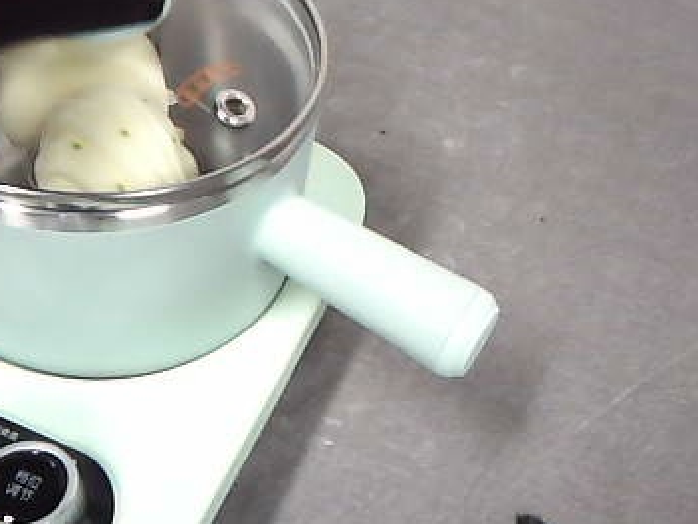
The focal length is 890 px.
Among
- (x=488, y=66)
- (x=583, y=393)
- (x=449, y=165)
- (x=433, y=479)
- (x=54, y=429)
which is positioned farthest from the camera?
(x=488, y=66)

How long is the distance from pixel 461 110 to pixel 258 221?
274mm

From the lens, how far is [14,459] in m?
0.276

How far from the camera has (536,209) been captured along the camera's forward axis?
0.497 meters

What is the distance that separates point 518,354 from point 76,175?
0.755 ft

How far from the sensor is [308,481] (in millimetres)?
369

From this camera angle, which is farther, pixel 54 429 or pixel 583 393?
pixel 583 393

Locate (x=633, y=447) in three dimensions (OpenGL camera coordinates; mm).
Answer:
(127, -83, -403)

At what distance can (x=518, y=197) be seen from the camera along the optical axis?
0.501 m

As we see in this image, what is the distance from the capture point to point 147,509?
0.952 feet

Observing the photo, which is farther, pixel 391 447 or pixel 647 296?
pixel 647 296

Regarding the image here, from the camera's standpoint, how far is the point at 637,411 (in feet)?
1.365

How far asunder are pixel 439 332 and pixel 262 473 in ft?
0.412

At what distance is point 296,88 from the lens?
0.320 meters

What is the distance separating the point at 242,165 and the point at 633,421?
235 millimetres

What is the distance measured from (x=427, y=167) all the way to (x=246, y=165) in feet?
0.793

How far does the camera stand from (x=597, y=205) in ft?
1.656

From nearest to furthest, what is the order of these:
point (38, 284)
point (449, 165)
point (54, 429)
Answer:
point (38, 284)
point (54, 429)
point (449, 165)

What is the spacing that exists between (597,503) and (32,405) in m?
0.236

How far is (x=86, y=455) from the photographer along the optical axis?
297 millimetres

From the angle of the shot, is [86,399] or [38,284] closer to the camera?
[38,284]

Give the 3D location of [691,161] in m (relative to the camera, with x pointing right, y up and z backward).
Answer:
(0.199, 0.057, -0.540)

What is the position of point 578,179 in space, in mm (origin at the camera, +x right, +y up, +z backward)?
(129, 46, -517)
